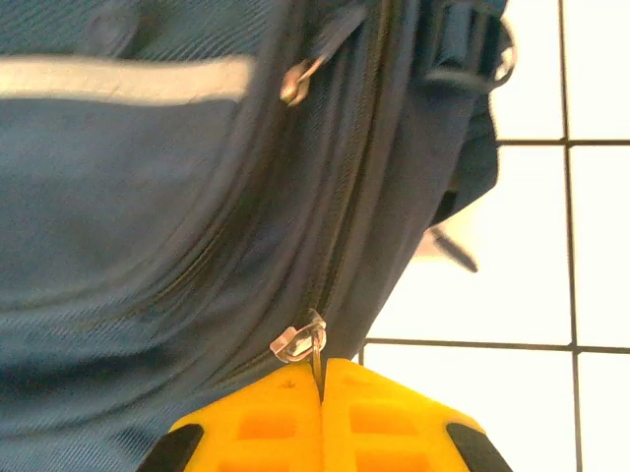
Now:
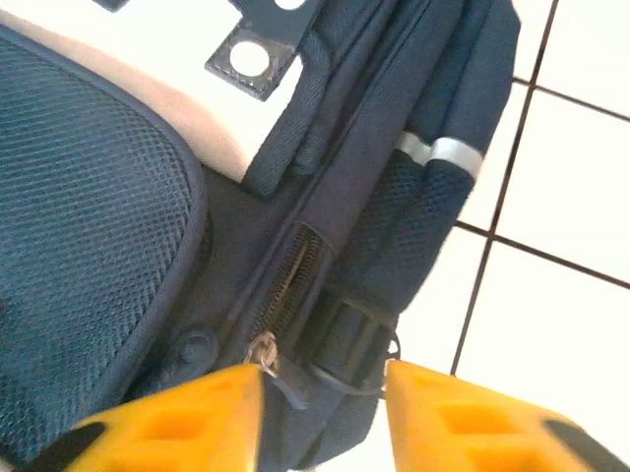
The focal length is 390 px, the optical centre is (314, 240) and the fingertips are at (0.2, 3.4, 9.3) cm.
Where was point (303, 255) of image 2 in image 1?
out of view
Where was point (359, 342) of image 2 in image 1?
[475, 31]
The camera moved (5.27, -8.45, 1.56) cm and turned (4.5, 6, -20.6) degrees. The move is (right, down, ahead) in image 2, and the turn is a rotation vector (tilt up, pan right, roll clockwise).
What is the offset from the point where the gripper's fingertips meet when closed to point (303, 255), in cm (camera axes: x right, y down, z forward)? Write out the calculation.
Same point in image 1: out of view, so can't triangulate
Estimated depth ~ 13.6 cm
Right of the camera = (x - centre x) * depth / focal length = (303 - 314) * 13.6 / 390 = -0.4 cm
Down from the camera = (y - centre y) * depth / focal length = (255 - 240) * 13.6 / 390 = 0.5 cm
From the fingertips = (right, down, depth) - fingertips = (-0.4, 0.5, 13.6) - (0.2, 3.4, 9.3) = (-0.6, -2.9, 4.3) cm
Between the fingers? no
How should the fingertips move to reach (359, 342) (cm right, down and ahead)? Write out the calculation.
Same point in image 1: (475, 31)
Lens distortion: small
Without the rotation = (475, 31) rotated by (-4.5, -6, 20.6) degrees = (478, 133)
Parallax in y = 133 - 342 = -209 px
Pixels from centre = 133 - 240 = -107 px
Depth = (focal length * move down - pixels from centre * move ahead) / parallax = (390 * (-8.45) - (-107) * 1.56) / (-209) = (-3295.5 - (-166.92)) / (-209) = -3128.58 / (-209) = 15.0 cm
Right of the camera = (x - centre x) * depth / focal length = (359 - 314) * 15.0 / 390 = 1.7 cm
Down from the camera = (y - centre y) * depth / focal length = (342 - 240) * 15.0 / 390 = 3.9 cm
From the fingertips = (right, down, depth) - fingertips = (1.7, 3.9, 15.0) - (0.2, 3.4, 9.3) = (1.5, 0.5, 5.7) cm
Between the fingers? no
